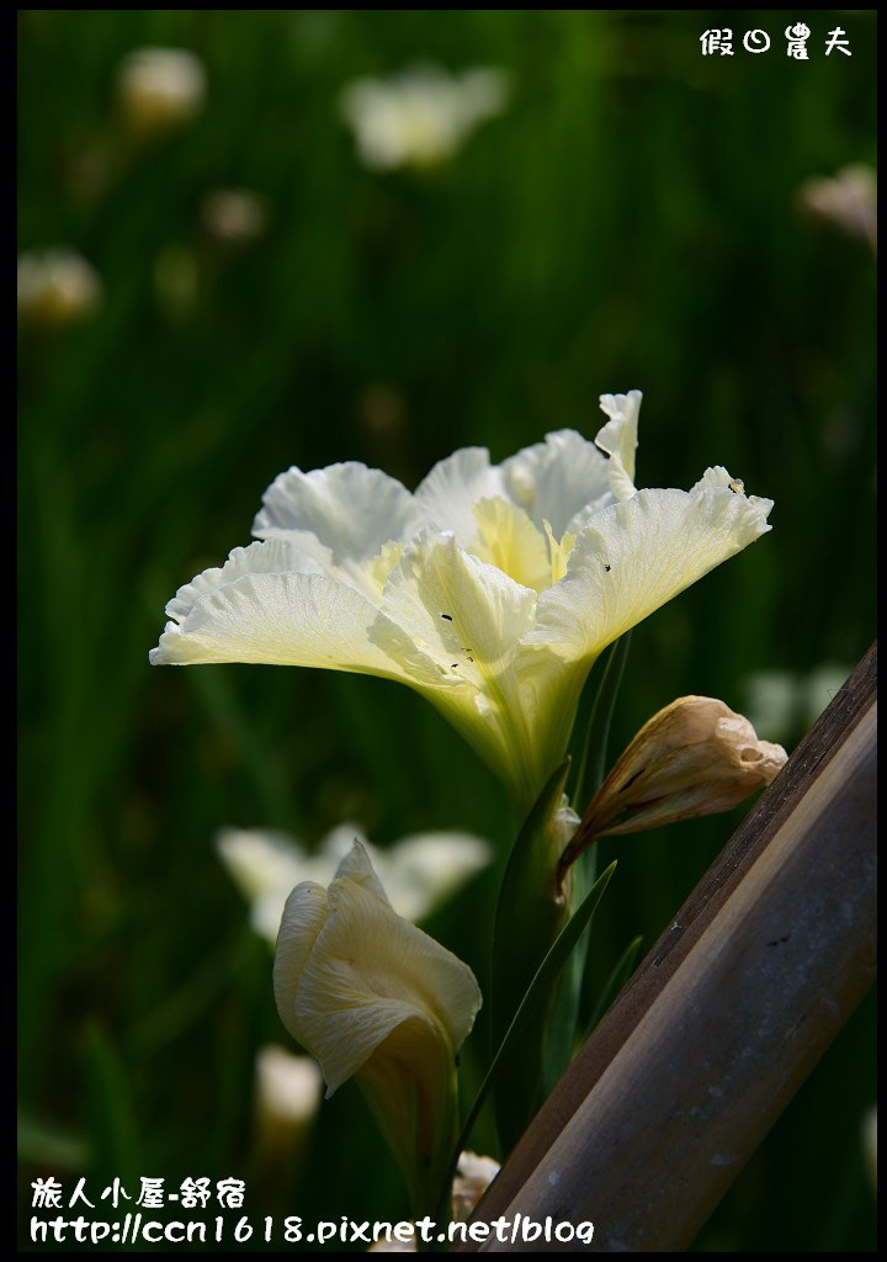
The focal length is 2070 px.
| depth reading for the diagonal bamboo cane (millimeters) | 308 |
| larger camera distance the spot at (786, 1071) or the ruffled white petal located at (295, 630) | ruffled white petal located at (295, 630) |
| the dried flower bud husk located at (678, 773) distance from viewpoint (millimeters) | 371 |
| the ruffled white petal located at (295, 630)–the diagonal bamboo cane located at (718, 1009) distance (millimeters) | 105 |
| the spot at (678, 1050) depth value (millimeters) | 307 |
